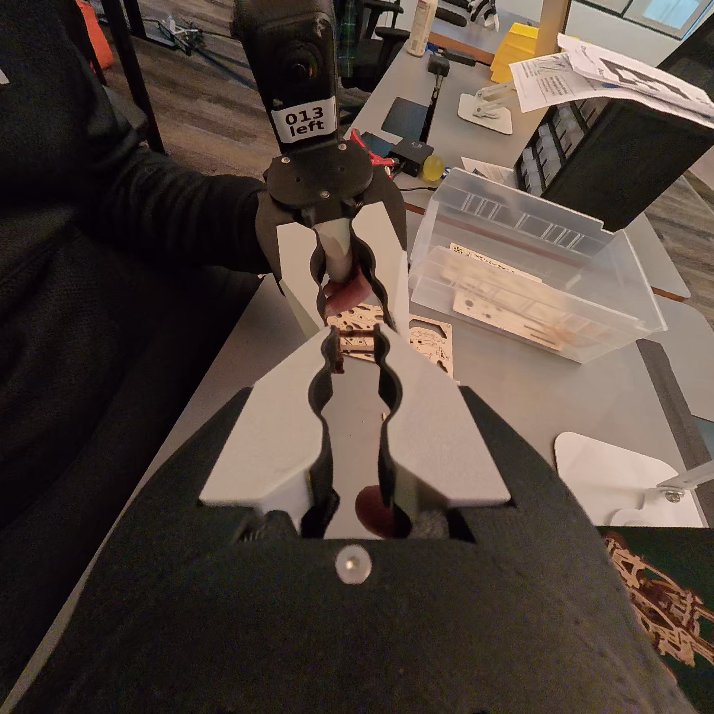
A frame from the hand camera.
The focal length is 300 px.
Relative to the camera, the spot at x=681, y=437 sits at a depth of 39.5cm.
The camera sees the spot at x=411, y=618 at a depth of 4.4cm.
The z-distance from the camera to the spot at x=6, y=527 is 22.0cm.
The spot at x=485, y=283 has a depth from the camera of 36.1cm.
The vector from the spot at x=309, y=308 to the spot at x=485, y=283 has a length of 26.7cm.
